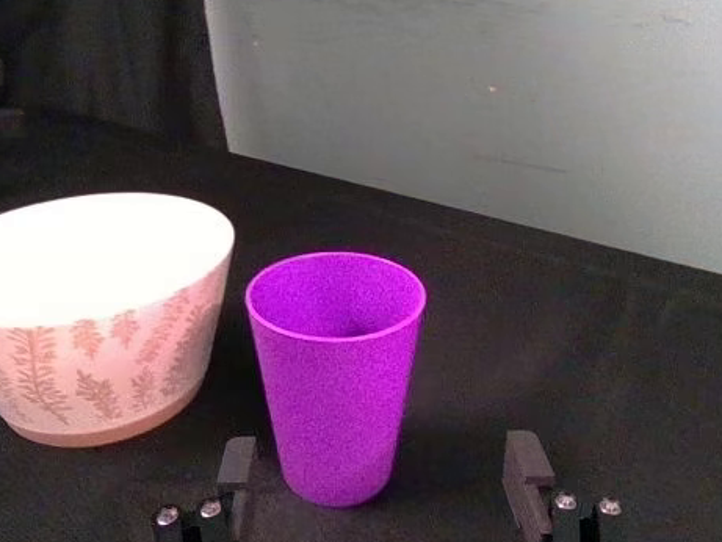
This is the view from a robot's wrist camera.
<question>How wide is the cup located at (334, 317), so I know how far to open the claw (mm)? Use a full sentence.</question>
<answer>The breadth of the cup located at (334, 317) is about 54mm.</answer>
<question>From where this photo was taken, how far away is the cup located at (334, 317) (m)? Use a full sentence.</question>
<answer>The distance between the lens and the cup located at (334, 317) is 0.260m.</answer>
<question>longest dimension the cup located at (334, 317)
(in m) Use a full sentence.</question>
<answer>The maximum extent of the cup located at (334, 317) is roughly 0.095m.</answer>
